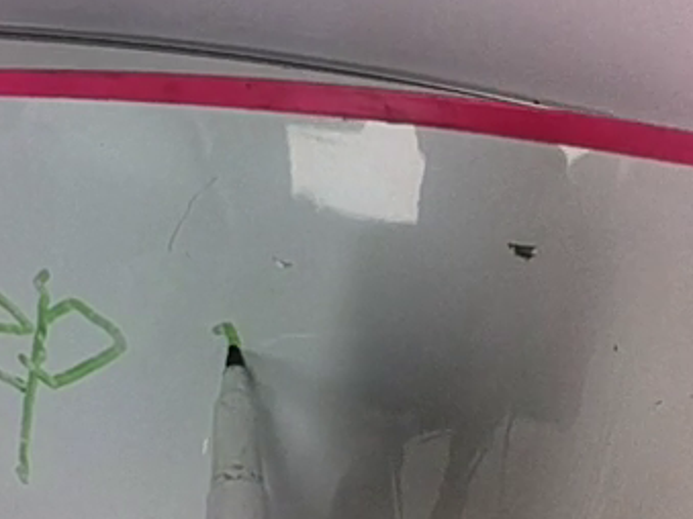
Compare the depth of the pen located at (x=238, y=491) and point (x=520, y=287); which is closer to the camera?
the pen located at (x=238, y=491)

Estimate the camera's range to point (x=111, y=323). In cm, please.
14.2 centimeters

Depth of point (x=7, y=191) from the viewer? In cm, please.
13.6 centimeters

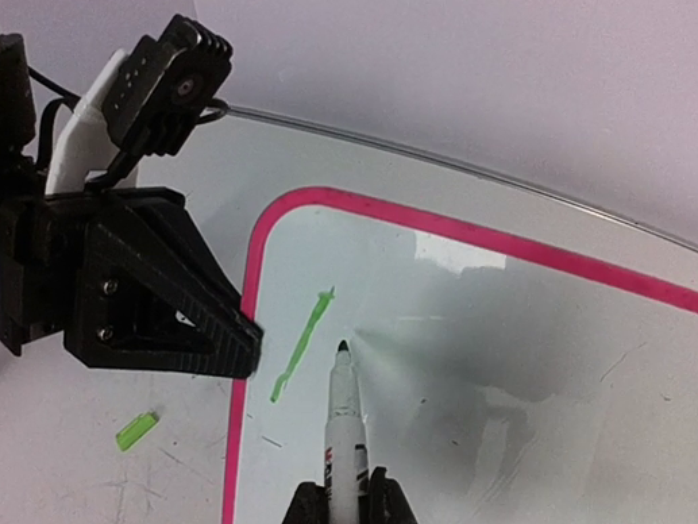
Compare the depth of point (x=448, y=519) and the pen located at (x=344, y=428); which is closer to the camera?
the pen located at (x=344, y=428)

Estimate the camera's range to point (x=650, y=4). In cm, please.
34.3 centimeters

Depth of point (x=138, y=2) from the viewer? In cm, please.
57.3 centimeters

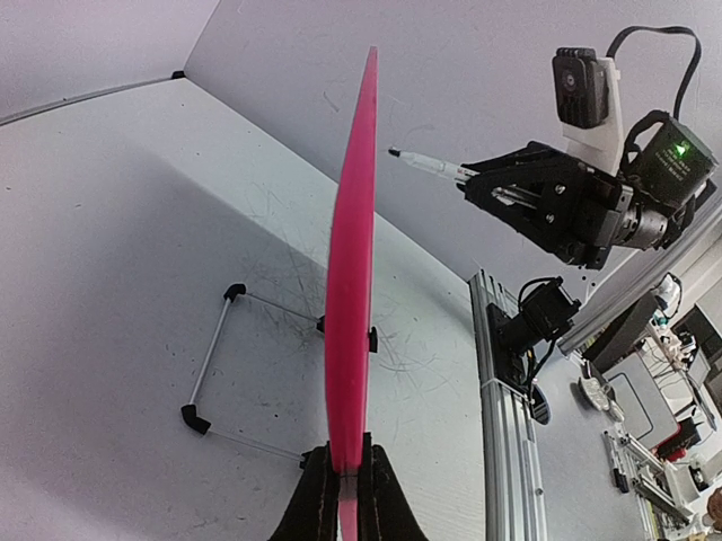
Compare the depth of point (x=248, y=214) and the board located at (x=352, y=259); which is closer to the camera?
the board located at (x=352, y=259)

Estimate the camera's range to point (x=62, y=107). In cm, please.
37.7 centimeters

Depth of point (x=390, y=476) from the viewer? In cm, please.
7.7 centimeters

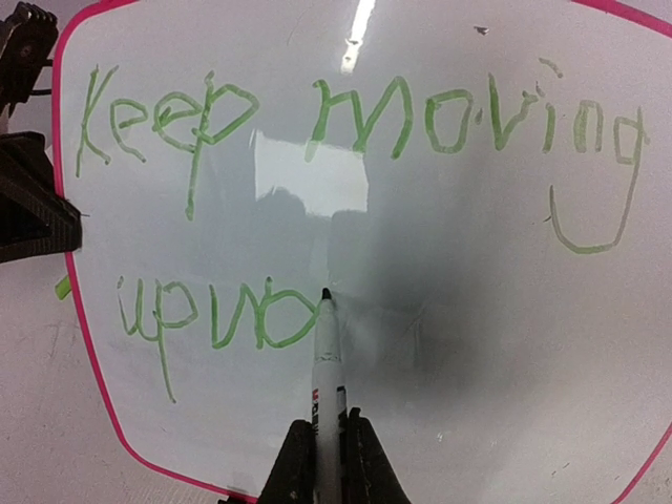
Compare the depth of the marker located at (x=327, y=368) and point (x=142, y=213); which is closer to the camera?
the marker located at (x=327, y=368)

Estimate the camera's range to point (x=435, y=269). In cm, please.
12.5 centimeters

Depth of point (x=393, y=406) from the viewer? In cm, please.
14.8 centimeters

